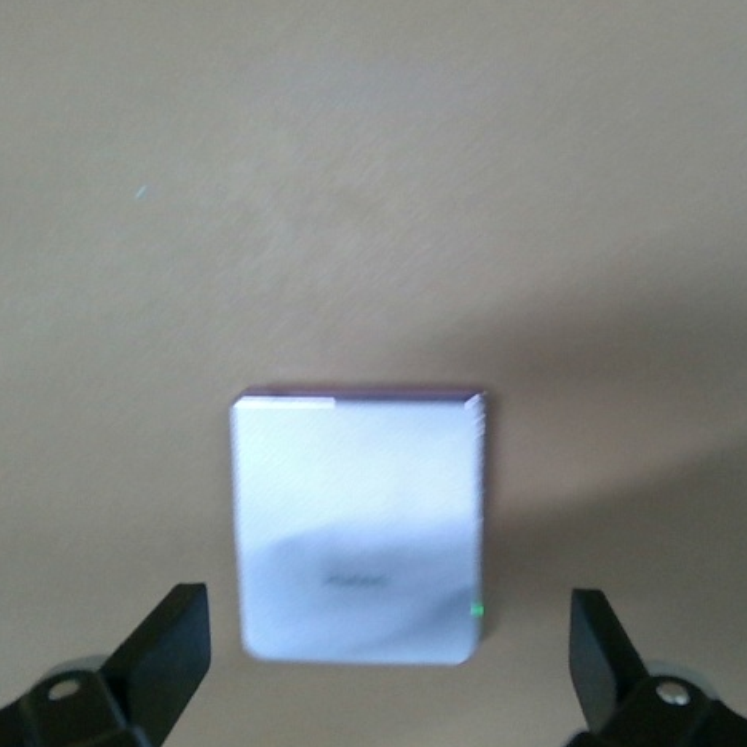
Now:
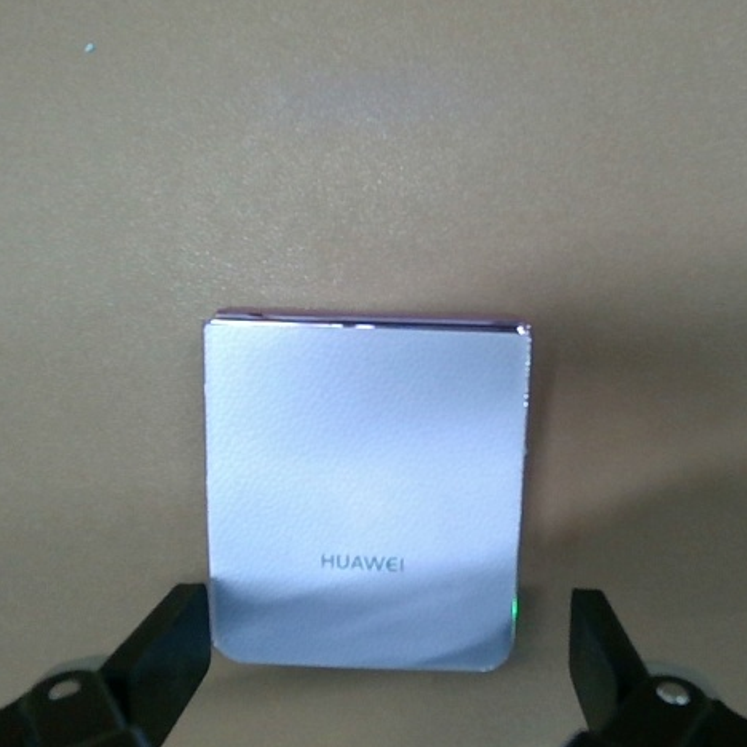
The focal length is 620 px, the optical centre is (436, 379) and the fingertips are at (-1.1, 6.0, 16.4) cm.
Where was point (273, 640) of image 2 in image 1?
[291, 641]
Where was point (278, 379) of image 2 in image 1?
[288, 444]
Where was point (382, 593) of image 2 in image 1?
[373, 604]
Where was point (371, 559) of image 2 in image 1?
[363, 578]
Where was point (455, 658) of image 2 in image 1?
[432, 653]
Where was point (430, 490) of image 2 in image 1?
[406, 525]
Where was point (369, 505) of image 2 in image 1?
[360, 537]
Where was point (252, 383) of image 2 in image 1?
[269, 448]
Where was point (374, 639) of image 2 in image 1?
[368, 640]
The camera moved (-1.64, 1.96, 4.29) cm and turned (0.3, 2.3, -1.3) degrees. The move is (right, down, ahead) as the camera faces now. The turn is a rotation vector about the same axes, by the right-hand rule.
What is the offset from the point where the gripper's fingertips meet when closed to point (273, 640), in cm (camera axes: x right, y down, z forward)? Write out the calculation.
Match in image 1: (291, 641)
Lens distortion: small, but the parallax is too slight for a reliable depth
Depth ≈ 15.4 cm
Right of the camera = (x − centre x) × depth / focal length = (273 − 436) × 15.4 / 620 = -4.0 cm
Down from the camera = (y − centre y) × depth / focal length = (640 − 379) × 15.4 / 620 = 6.5 cm
Offset = (right, down, depth) − fingertips = (-4.0, 6.5, 15.4) − (-1.1, 6.0, 16.4) = (-2.9, 0.5, -1.0) cm
If I closed now, would that point be between the fingertips? maybe
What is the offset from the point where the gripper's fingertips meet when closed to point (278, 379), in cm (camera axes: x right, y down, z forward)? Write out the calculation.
Match in image 1: (288, 444)
Lens distortion: small
With the camera's turn undone = (288, 444) rotated by (-0.3, -2.3, 1.3) degrees = (260, 444)
Disparity in y = 444 − 379 = 65 px
Pixels from centre = 444 − 379 = 65 px
Depth = (focal length × move down − pixels from centre × move ahead) / disparity = (620 × 1.96 − 65 × 4.29) / 65 = (1215.2 − 278.85) / 65 = 936.35 / 65 = 14.4 cm
Right of the camera = (x − centre x) × depth / focal length = (278 − 436) × 14.4 / 620 = -3.7 cm
Down from the camera = (y − centre y) × depth / focal length = (379 − 379) × 14.4 / 620 = 0.0 cm
Offset = (right, down, depth) − fingertips = (-3.7, 0.0, 14.4) − (-1.1, 6.0, 16.4) = (-2.6, -6.0, -2.0) cm
If I closed now, would that point be between the fingertips? no
